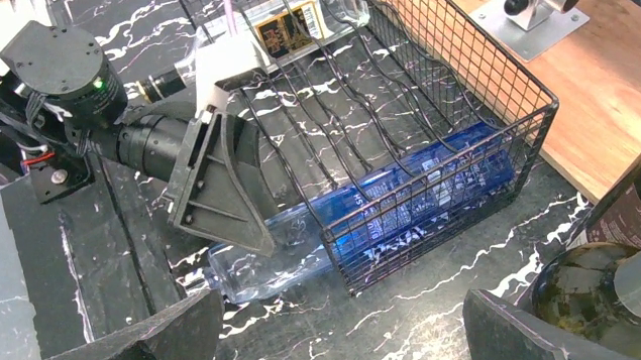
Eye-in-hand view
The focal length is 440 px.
Operator: Reply with right or left: which side of the rack @ (x=408, y=77) is the bottle @ (x=619, y=293) on in the image?
Robot: Right
Operator: hey, quick one: if someone slid the bottle @ (x=619, y=293) over to the rack @ (x=408, y=77), would it be getting closer to the camera or farther from it?
Robot: Farther
Operator: To put the bottle @ (x=619, y=293) at the rack @ (x=408, y=77), which way in the frame must it move? Answer with up or down.
Robot: Up
